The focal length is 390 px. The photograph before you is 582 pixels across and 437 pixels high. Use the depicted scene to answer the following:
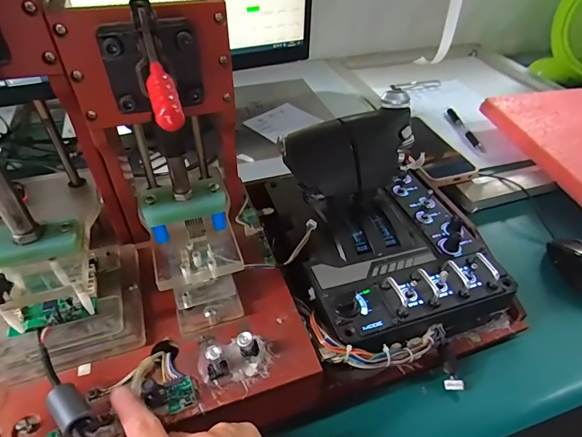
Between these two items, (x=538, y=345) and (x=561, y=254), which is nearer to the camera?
(x=538, y=345)

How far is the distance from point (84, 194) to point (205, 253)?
0.415 ft

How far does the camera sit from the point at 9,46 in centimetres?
22.9

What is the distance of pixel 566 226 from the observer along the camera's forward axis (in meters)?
0.495

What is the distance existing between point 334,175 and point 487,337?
21.8 centimetres

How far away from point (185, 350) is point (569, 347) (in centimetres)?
37.7

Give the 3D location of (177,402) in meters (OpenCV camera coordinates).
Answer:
(-0.076, 0.124, 0.260)

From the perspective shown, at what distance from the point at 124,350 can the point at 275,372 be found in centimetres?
11.4

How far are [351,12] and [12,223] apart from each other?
792mm

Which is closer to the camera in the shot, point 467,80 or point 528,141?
point 528,141

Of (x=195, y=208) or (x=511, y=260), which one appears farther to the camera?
(x=511, y=260)

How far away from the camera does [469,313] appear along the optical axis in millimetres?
352

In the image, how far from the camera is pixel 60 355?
0.901 feet

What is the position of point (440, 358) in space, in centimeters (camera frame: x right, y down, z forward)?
(13.6, 12.8, 34.8)

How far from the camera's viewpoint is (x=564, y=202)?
1.728ft

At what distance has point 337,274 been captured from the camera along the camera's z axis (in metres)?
0.352

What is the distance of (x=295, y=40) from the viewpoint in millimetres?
671

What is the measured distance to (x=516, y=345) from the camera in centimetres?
38.0

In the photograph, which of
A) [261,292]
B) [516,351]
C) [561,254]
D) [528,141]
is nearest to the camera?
[261,292]

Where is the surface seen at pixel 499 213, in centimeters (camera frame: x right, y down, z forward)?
(29.1, -0.7, 53.3)

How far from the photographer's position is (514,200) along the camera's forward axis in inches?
20.90

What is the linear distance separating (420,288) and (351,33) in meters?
0.706

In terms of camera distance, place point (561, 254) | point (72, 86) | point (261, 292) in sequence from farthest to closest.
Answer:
point (561, 254) → point (261, 292) → point (72, 86)
